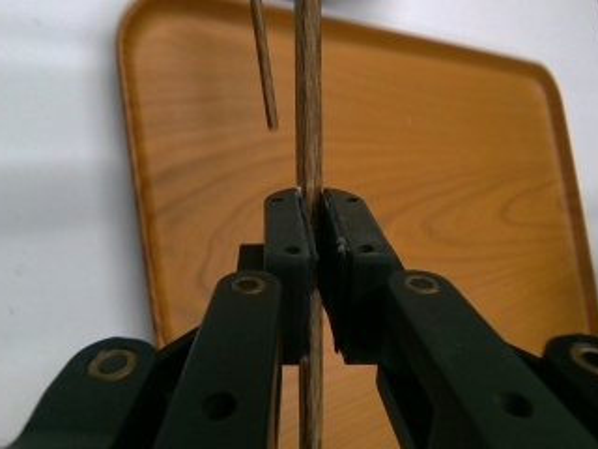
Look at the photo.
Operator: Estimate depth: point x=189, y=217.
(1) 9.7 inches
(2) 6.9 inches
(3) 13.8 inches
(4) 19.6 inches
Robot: 2
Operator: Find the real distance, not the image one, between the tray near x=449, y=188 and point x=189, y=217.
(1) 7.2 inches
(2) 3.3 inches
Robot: 1
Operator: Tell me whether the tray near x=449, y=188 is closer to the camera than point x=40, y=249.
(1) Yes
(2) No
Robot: 2
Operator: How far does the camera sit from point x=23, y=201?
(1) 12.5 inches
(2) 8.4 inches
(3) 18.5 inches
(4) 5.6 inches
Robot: 4
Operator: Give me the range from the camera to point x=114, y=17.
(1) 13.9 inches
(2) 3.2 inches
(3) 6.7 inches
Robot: 3
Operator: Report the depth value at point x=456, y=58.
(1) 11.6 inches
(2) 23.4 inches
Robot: 1
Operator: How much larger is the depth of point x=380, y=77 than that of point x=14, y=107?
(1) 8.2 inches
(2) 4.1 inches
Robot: 2
